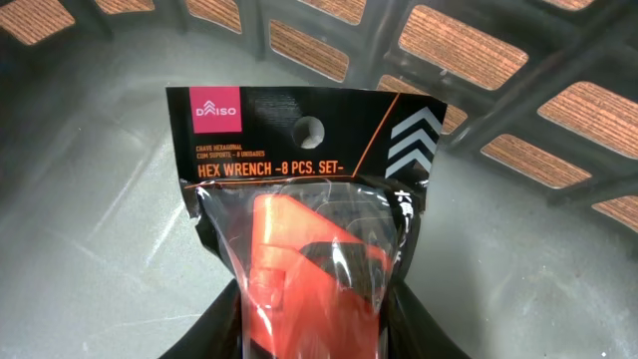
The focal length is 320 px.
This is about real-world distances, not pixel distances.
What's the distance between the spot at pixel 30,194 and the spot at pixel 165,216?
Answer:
~45 millimetres
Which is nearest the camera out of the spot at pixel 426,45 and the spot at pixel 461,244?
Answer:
The spot at pixel 426,45
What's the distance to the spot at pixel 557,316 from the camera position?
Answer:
~104 millimetres
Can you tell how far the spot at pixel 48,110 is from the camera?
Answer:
~107 millimetres
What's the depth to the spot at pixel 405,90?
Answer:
~88 millimetres
